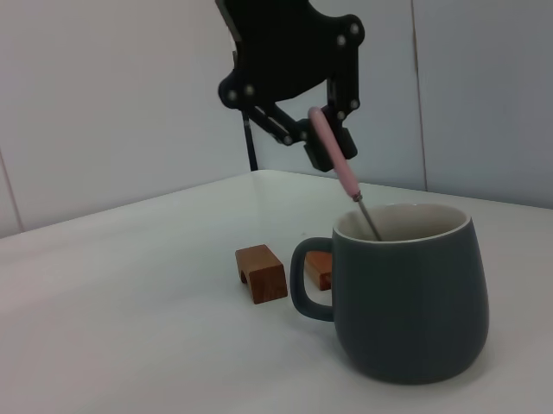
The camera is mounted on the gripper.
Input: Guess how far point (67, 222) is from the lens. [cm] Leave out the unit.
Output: 82.1
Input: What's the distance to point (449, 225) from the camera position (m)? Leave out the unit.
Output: 0.320
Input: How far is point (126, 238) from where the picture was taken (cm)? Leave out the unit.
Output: 68.3
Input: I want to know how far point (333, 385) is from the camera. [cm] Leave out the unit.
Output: 31.3
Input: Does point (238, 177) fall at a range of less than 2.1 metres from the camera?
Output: yes
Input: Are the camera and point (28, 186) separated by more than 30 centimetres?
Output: yes
